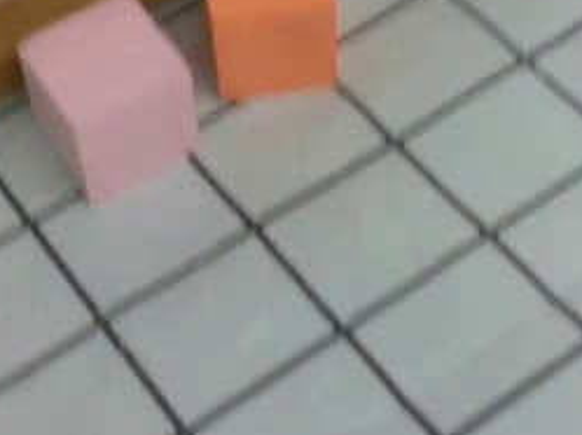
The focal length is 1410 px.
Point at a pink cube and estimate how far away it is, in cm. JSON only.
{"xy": [108, 80], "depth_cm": 37.4}
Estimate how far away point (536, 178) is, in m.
0.385
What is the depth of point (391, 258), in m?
0.374
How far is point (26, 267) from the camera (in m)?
0.382
